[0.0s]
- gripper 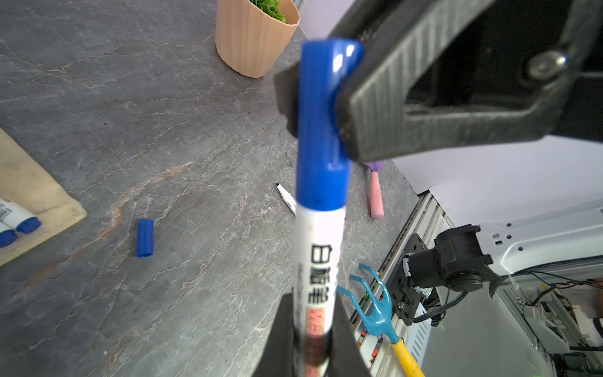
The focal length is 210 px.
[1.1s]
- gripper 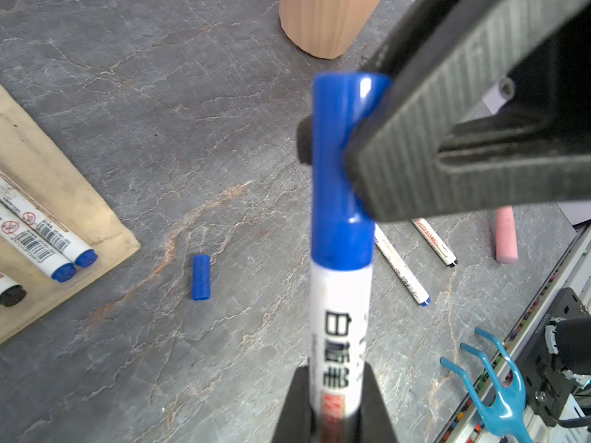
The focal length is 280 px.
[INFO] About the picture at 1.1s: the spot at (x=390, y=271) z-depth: 31 centimeters
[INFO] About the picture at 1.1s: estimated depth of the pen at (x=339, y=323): 6 centimeters
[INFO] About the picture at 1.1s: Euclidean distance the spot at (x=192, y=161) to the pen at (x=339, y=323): 27 centimeters
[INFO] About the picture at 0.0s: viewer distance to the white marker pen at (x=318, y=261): 5 centimeters
